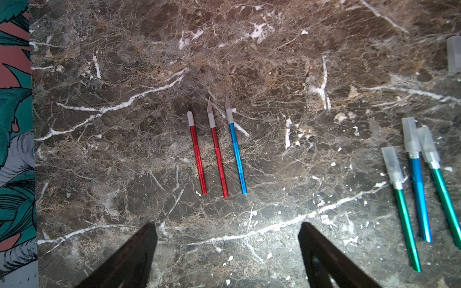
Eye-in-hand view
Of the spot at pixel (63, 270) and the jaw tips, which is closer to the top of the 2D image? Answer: the jaw tips
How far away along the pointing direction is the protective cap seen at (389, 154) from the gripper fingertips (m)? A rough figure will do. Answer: 0.11 metres
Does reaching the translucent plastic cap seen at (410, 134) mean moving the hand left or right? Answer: right
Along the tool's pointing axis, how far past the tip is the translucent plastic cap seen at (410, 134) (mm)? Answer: 117 millimetres
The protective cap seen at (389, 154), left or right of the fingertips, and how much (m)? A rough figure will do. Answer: 0.21 metres to the right
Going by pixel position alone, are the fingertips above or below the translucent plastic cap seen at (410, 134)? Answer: below
